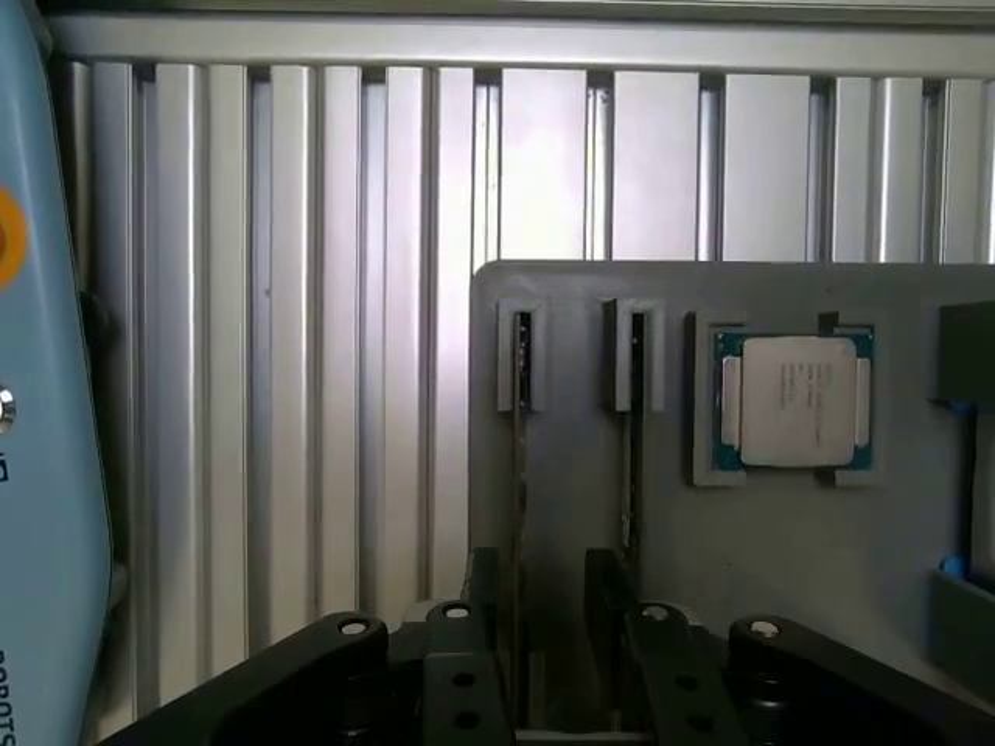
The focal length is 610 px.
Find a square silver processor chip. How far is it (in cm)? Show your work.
Location: (799, 379)
Endpoints: (799, 336), (799, 467)
Apparent span = 467 - 336 = 131 px
Actual span: about 4.2 cm
Depth = focal length * actual span / apparent span = 610 * 4.2 / 131 = 19.6 cm
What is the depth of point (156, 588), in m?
0.215
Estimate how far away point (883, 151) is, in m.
0.216
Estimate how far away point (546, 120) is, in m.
0.213
